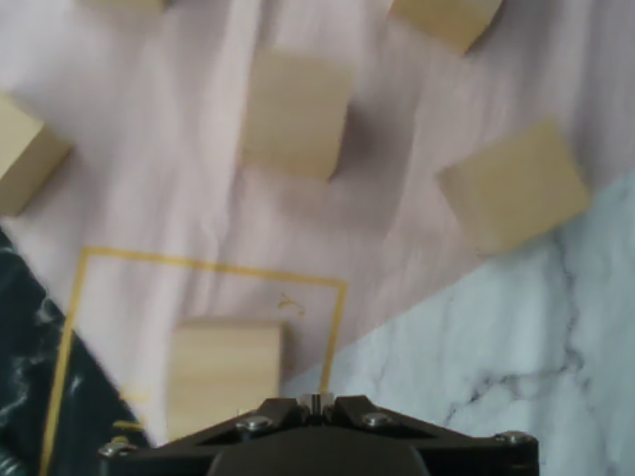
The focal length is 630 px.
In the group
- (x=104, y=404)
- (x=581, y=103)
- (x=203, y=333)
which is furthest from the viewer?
(x=581, y=103)

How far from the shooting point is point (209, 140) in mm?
413

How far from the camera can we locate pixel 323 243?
0.415 m

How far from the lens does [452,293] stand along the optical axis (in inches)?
16.49

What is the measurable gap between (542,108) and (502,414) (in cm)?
20.8

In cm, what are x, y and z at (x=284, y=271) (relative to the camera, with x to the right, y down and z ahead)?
(-2.2, 2.2, 41.2)

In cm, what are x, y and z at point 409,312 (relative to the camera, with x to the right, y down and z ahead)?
(6.1, 5.0, 41.7)

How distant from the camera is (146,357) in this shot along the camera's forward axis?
1.329 feet

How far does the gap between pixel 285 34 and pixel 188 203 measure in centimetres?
13.0

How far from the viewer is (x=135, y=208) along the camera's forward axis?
0.409 meters

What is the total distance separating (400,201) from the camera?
41.9 cm

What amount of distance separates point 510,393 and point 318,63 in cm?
24.8

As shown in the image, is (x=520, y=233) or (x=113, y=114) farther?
(x=113, y=114)

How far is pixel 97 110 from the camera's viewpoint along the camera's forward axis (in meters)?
0.410

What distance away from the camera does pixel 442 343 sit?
417mm

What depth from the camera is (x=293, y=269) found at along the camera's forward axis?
0.413 m

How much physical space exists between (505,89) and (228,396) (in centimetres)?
27.0

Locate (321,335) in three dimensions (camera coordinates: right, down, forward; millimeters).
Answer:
(3, 64, 413)

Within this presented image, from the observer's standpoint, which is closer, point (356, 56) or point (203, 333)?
point (203, 333)

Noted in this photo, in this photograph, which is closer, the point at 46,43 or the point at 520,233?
the point at 520,233

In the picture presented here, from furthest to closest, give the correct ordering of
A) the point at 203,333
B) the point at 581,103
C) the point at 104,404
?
the point at 581,103 > the point at 104,404 > the point at 203,333

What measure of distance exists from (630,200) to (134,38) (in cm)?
35.1

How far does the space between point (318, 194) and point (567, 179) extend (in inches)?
6.07
